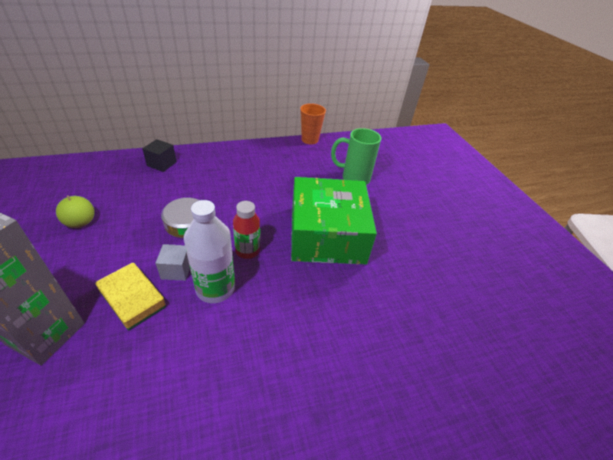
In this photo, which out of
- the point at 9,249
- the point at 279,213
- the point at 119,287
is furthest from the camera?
the point at 279,213

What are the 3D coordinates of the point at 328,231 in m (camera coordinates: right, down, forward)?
(0.037, 0.003, 0.602)

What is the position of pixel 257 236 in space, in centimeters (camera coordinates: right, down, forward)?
(-8.6, 1.1, 62.6)

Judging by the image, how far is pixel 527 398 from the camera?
0.51 metres

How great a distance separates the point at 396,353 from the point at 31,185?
0.79 m

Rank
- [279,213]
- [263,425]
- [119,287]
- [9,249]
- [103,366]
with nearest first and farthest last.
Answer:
[9,249] < [263,425] < [103,366] < [119,287] < [279,213]

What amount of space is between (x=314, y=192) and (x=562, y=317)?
1.593ft

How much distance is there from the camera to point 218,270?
1.724 feet

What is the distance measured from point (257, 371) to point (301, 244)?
0.723 feet

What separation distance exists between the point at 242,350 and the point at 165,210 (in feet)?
1.02

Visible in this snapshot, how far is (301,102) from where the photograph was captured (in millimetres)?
1211

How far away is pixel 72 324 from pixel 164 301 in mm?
125

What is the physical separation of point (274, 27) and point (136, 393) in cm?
98.1

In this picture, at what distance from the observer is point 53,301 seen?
46.5cm

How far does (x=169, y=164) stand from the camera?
32.32 inches

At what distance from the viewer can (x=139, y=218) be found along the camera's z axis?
0.70 m

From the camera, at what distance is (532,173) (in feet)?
6.93

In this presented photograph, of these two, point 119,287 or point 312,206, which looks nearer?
point 119,287

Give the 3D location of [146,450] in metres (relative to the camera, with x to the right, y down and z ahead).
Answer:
(-0.191, 0.263, 0.425)

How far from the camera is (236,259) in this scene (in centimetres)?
64.6

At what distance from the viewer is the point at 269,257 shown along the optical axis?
65.5cm

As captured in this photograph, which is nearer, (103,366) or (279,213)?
(103,366)

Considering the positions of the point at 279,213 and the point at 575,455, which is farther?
the point at 279,213
